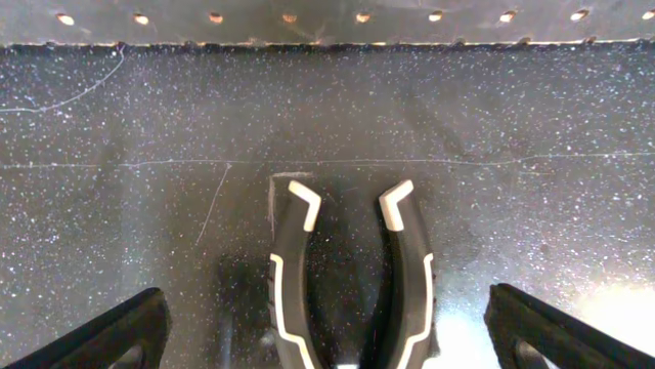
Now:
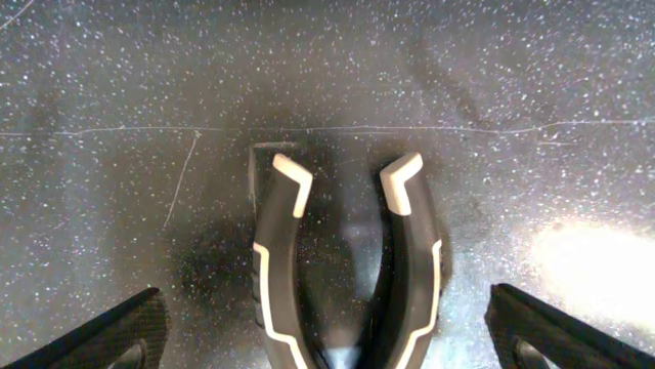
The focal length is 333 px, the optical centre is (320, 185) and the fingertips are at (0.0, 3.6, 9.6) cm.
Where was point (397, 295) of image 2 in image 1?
[396, 307]
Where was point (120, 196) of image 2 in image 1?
[164, 215]
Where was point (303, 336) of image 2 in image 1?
[312, 341]
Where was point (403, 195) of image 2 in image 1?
[396, 213]
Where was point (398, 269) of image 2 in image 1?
[396, 281]
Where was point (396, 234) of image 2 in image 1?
[394, 250]
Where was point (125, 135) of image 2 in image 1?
[172, 167]
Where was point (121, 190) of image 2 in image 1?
[165, 210]
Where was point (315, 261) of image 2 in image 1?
[324, 275]
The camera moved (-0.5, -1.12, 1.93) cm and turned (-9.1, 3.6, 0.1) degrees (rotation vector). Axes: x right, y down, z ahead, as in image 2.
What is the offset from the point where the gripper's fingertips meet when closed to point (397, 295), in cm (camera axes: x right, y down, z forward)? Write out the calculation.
In image 1: (396, 307)
Lens distortion: small
With the camera's turn undone = (396, 307) rotated by (9.1, -3.6, -0.1) degrees = (372, 249)
Parallax in y = 249 - 295 = -46 px
Pixels from centre = 249 - 185 = 64 px
Depth = (focal length · move down - pixels from centre · move ahead) / parallax = (333 · (-1.12) - 64 · 1.93) / (-46) = (-372.96 - 123.52) / (-46) = -496.48 / (-46) = 10.8 cm
Right of the camera = (x - centre x) · depth / focal length = (397 - 320) · 10.8 / 333 = 2.5 cm
Down from the camera = (y - centre y) · depth / focal length = (295 - 185) · 10.8 / 333 = 3.6 cm
Offset = (right, down, depth) - fingertips = (2.5, 3.6, 10.8) - (0.0, 3.6, 9.6) = (2.5, 0.0, 1.2) cm
Is that point where the fingertips would close? maybe
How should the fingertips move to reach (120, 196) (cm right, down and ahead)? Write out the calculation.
In image 1: (164, 215)
Lens distortion: small
With the camera's turn undone = (164, 215) rotated by (9.1, -3.6, -0.1) degrees = (138, 162)
Parallax in y = 162 - 196 = -34 px
Pixels from centre = 162 - 185 = -23 px
Depth = (focal length · move down - pixels from centre · move ahead) / parallax = (333 · (-1.12) - (-23) · 1.93) / (-34) = (-372.96 - (-44.39)) / (-34) = -328.57 / (-34) = 9.7 cm
Right of the camera = (x - centre x) · depth / focal length = (120 - 320) · 9.7 / 333 = -5.8 cm
Down from the camera = (y - centre y) · depth / focal length = (196 - 185) · 9.7 / 333 = 0.3 cm
Offset = (right, down, depth) - fingertips = (-5.8, 0.3, 9.7) - (0.0, 3.6, 9.6) = (-5.8, -3.3, 0.1) cm
Is that point where the fingertips would close? no
